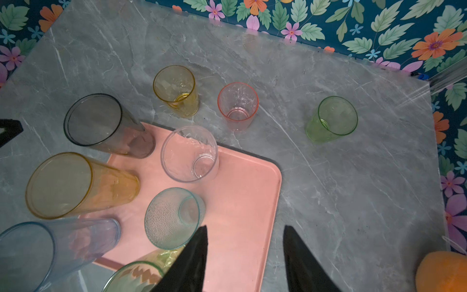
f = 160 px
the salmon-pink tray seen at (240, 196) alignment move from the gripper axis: left: 0.3 centimetres, down: 17.8 centimetres
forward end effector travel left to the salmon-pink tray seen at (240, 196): 21.0 centimetres
